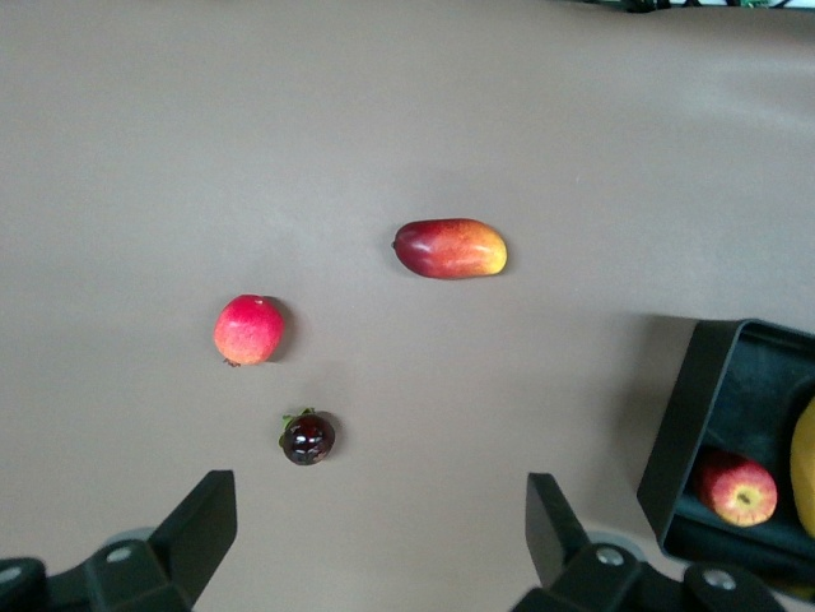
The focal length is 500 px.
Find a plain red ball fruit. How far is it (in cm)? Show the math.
Location: (247, 334)
Edge pixels: (224, 354), (273, 306)
Span in pixels = √((273 − 224)² + (354 − 306)²) = 69 px
Actual span ≈ 7.5 cm
Depth = focal length × actual span / span in pixels = 500 × 7.5 / 69 = 54.3 cm
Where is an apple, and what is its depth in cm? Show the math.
Location: (734, 485)
Edge pixels: (724, 520), (745, 457)
Span in pixels = √((745 − 724)² + (520 − 457)²) = 66 px
Actual span ≈ 6.7 cm
Depth = focal length × actual span / span in pixels = 500 × 6.7 / 66 = 50.8 cm
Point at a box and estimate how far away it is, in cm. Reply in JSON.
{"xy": [745, 381], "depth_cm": 54.4}
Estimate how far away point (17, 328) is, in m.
0.65
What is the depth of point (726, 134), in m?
0.53
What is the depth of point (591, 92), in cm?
54.2
